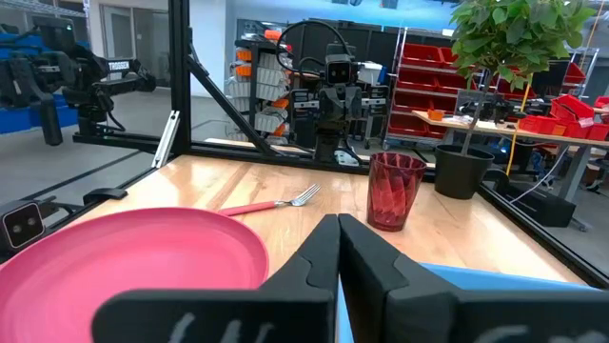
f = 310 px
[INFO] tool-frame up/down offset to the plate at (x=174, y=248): down: 166 millimeters
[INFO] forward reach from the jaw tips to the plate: 232 millimeters
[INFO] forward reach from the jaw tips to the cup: 332 millimeters
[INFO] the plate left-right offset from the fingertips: left: 175 millimeters
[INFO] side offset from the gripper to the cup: right: 122 millimeters
